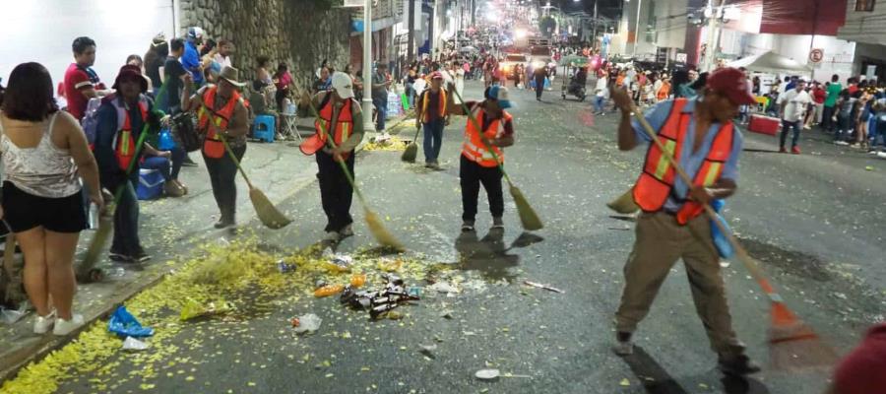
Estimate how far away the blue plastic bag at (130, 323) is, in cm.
450.4
